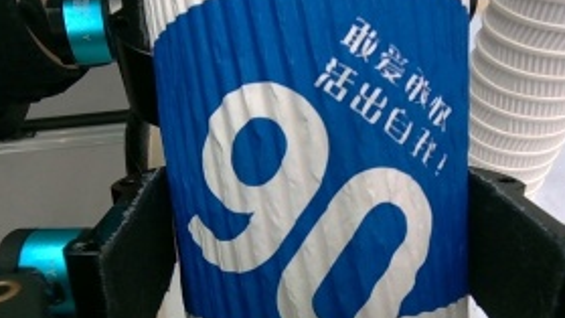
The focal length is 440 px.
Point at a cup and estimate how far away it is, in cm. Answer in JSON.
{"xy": [314, 84], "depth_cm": 7.6}
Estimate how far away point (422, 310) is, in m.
0.085
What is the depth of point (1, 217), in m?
1.329
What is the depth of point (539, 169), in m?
0.314
